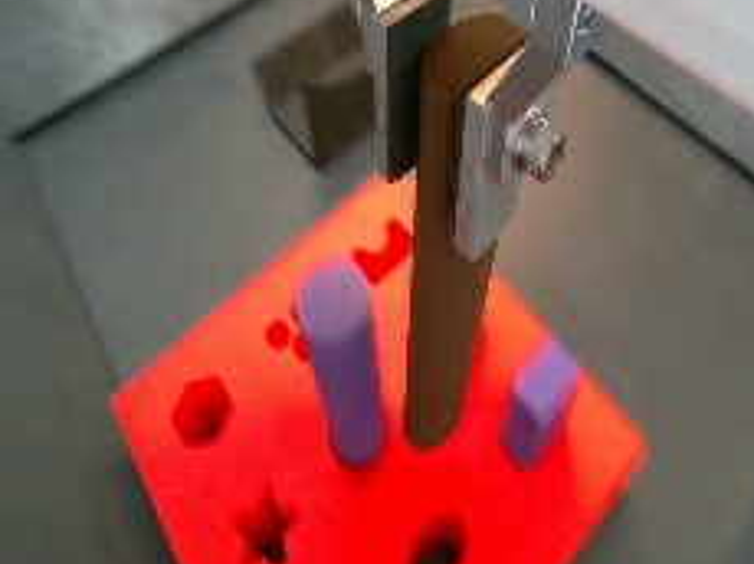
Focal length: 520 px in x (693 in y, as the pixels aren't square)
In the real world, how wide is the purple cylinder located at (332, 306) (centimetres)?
~2.7cm
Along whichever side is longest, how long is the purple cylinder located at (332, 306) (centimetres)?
~9.9cm
